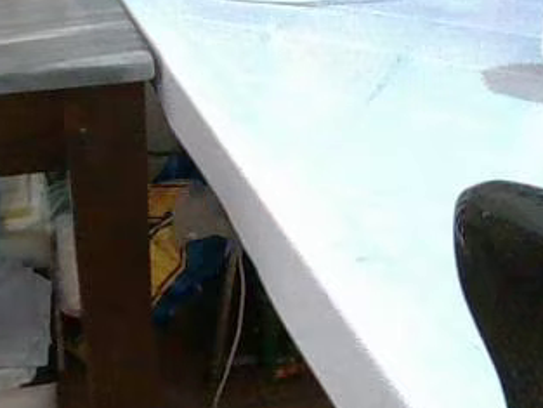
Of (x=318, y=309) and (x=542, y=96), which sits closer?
(x=318, y=309)

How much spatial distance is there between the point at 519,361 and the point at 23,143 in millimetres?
459

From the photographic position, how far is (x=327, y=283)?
0.255 metres

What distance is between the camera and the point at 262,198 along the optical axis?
12.22 inches

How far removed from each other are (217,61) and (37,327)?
0.559m

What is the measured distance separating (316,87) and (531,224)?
359 mm

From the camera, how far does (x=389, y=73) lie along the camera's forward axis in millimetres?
466

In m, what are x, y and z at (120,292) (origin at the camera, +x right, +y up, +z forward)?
(-0.131, -0.076, 0.602)

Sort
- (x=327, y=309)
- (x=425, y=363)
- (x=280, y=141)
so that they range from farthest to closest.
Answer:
(x=280, y=141) → (x=327, y=309) → (x=425, y=363)

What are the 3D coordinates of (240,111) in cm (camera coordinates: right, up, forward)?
(-1.8, 5.3, 39.8)

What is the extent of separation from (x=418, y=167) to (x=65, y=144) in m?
0.277

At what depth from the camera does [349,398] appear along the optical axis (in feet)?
0.790

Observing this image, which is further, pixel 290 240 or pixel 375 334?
pixel 290 240

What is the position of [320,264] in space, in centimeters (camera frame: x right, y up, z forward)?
(1.7, -2.2, 26.5)

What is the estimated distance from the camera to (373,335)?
23.1 cm

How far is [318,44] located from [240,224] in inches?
8.92

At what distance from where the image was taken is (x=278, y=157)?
0.348 meters

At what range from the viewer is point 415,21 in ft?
1.916

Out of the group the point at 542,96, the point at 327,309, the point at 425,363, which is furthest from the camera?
the point at 542,96

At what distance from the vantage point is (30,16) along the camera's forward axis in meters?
0.561

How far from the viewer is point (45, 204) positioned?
1085mm

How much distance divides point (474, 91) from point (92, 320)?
0.370m

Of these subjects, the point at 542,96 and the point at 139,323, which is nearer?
the point at 542,96
